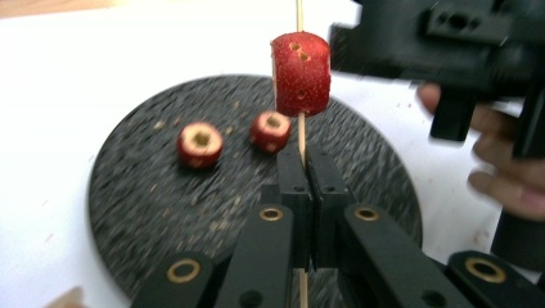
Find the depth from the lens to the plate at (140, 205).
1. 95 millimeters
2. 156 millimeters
2

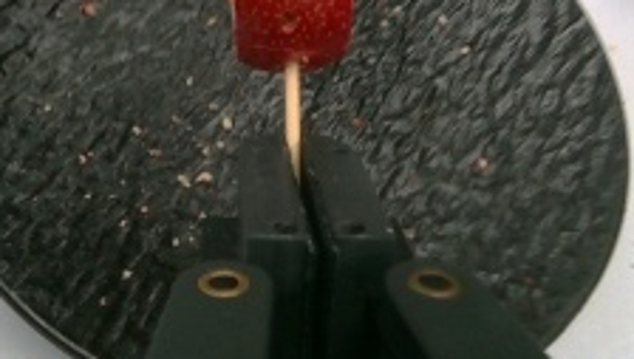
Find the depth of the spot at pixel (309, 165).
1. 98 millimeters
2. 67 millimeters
1

